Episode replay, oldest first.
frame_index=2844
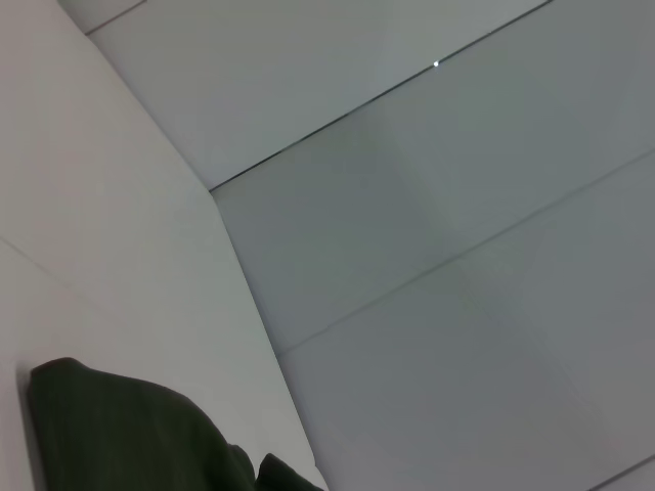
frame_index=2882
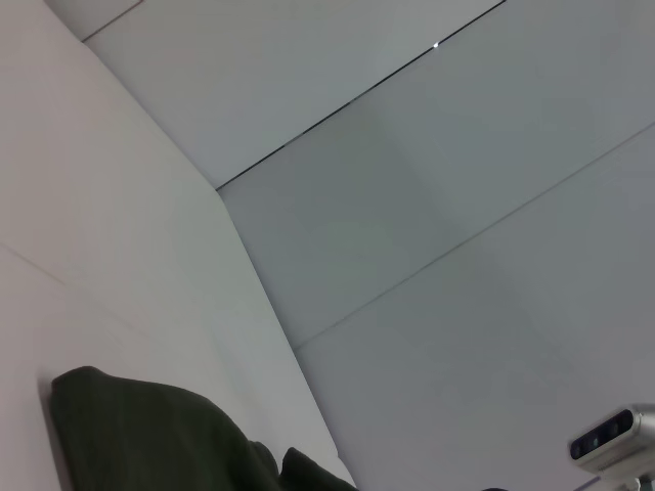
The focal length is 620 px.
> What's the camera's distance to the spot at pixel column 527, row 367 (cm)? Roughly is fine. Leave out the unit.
90
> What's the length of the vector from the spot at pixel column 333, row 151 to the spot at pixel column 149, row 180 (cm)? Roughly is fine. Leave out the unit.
46
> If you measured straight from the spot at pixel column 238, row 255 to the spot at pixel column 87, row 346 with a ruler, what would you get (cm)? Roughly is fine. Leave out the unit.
67
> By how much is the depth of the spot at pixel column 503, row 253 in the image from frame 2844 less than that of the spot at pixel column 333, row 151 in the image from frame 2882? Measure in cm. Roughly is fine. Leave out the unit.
19
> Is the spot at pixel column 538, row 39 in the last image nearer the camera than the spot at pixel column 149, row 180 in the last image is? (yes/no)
No.
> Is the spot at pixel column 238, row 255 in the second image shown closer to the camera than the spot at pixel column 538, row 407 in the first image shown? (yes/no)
No.
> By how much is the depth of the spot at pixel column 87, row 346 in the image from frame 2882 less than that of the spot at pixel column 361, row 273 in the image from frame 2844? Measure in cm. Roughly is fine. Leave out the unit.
65
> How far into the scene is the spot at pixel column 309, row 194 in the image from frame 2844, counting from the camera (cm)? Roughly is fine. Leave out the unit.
117
